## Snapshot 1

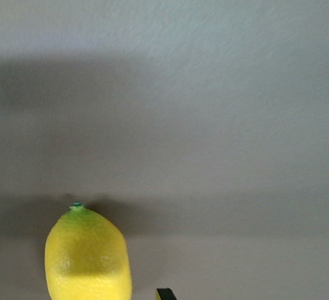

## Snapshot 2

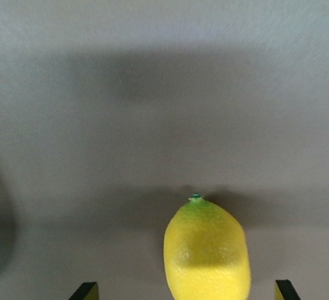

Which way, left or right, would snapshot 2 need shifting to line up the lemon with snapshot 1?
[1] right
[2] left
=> 2
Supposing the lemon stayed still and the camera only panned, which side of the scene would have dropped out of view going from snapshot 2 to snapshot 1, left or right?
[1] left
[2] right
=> 1
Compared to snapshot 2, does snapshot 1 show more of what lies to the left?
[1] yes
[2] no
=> 2
